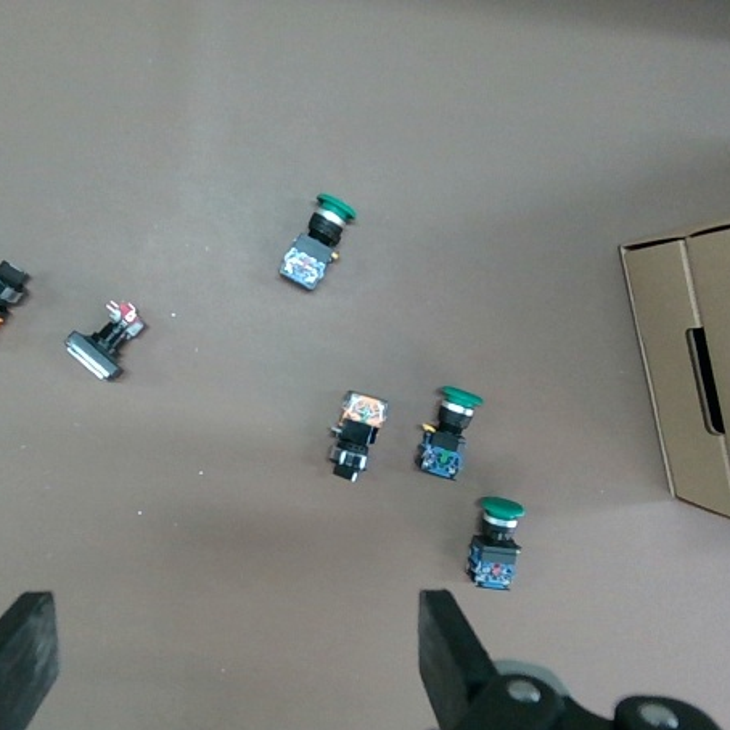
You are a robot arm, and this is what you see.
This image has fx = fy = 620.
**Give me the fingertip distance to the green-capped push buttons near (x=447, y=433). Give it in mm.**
421 millimeters

